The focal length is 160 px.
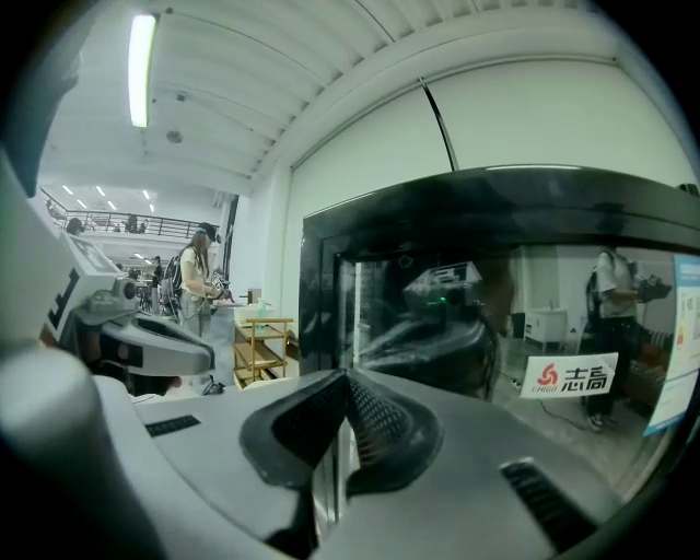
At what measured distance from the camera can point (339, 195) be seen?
121.3 centimetres

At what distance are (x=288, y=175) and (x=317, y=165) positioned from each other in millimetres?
532

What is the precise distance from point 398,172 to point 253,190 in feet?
7.662

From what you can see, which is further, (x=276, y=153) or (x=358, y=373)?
(x=276, y=153)

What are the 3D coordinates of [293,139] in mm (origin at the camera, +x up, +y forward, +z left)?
(1521, 1386, 601)

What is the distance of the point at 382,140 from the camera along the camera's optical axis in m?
0.966

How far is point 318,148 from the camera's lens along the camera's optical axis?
1453mm

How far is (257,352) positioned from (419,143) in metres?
1.948

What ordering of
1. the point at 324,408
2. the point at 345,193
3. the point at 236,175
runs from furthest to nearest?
1. the point at 236,175
2. the point at 345,193
3. the point at 324,408

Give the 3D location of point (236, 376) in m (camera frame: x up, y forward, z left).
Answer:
(-0.903, 1.266, 1.079)

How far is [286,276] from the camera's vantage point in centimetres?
168.7

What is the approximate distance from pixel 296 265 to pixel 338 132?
1365 millimetres

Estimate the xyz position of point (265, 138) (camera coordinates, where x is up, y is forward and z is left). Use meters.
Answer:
(1.738, 1.488, 1.024)

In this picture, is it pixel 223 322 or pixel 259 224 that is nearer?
pixel 223 322

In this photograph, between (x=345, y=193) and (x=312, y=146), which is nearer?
(x=345, y=193)

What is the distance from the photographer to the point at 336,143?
127.8cm

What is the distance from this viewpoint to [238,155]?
1.644m

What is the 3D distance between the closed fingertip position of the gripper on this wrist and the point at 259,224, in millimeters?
2139

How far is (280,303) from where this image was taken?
1728mm

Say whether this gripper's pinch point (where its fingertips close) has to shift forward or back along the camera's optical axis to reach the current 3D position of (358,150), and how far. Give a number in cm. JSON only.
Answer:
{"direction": "forward", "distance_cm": 100.0}

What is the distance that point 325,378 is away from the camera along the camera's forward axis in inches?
3.67

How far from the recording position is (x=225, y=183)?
1.902m

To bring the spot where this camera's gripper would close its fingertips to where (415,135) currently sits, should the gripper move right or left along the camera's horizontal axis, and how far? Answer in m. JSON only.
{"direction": "right", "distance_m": 0.422}

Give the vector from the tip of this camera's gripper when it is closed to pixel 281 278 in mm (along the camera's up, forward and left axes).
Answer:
(94, 1628, 744)

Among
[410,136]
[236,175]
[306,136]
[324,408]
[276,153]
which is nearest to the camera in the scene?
[324,408]

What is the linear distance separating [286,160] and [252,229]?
99.2cm

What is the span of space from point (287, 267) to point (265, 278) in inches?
10.21
